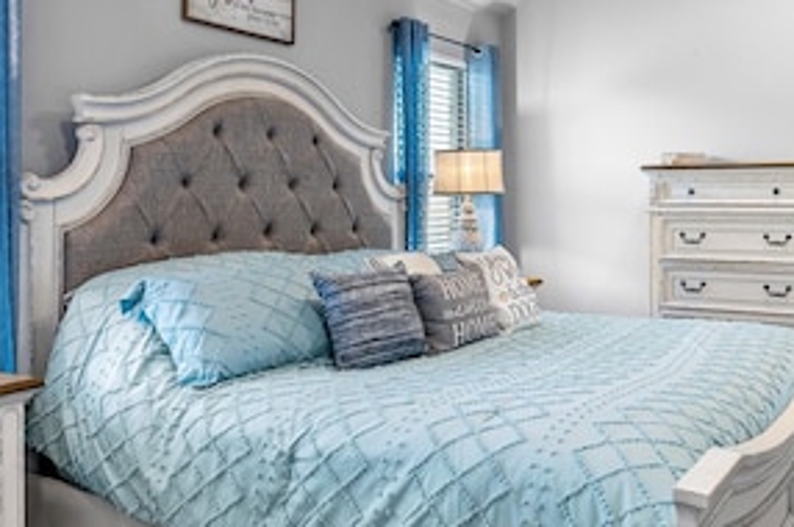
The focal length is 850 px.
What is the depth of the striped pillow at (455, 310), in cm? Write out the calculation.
Endpoints: (441, 271), (463, 346)
Physical span ~ 26.6 cm
Span in pixels = sqrt((463 - 441)**2 + (346 - 271)**2) = 78 px
Depth = focal length * physical span / span in pixels = 850 * 26.6 / 78 = 289.9 cm
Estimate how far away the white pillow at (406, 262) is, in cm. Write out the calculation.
Endpoints: (371, 261), (441, 266)
Physical span ~ 25.5 cm
Span in pixels = sqrt((441 - 371)**2 + (266 - 261)**2) = 70 px
Depth = focal length * physical span / span in pixels = 850 * 25.5 / 70 = 309.6 cm
